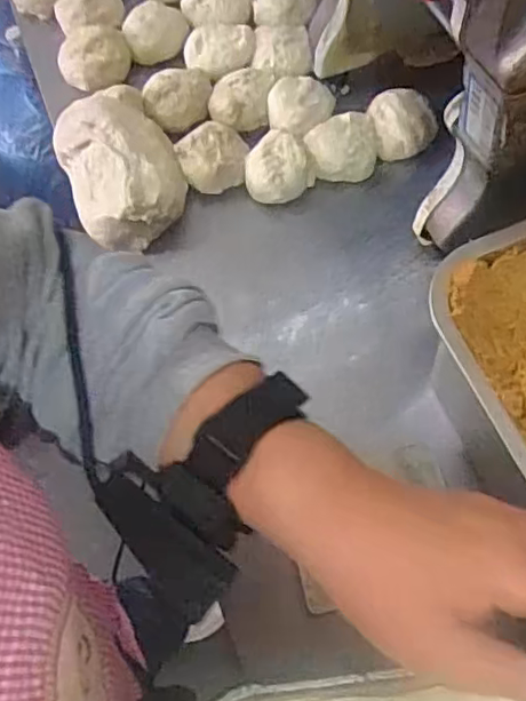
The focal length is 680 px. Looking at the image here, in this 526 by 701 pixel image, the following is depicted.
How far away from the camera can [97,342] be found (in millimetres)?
314

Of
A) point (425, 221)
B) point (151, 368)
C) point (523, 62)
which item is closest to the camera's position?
point (151, 368)

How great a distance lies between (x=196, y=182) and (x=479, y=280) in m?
0.304

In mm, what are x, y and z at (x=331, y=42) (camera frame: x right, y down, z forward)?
(68, -308, 665)

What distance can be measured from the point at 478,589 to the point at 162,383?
158mm

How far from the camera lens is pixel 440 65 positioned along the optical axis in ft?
2.320

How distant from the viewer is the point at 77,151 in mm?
650

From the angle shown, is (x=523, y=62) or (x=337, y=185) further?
(x=337, y=185)

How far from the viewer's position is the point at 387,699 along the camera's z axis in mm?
335

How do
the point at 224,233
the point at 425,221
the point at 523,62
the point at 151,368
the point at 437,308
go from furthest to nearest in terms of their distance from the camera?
the point at 224,233, the point at 425,221, the point at 437,308, the point at 523,62, the point at 151,368

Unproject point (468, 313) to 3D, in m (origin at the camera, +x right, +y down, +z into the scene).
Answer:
(0.138, -0.025, 0.447)

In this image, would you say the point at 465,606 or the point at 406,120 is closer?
the point at 465,606

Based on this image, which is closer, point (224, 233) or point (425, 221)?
point (425, 221)

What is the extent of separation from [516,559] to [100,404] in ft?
0.621

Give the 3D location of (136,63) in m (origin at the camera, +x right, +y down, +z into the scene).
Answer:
(-0.135, -0.309, 0.726)

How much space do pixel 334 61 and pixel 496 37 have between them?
0.341 meters

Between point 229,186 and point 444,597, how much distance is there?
0.488 m

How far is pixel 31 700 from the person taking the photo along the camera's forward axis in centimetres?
24.7

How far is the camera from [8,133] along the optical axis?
126.5 centimetres

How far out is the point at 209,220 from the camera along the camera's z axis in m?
0.650

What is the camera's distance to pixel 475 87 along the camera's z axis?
0.417 meters

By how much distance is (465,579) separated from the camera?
254mm

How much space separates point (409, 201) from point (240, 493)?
17.04 inches
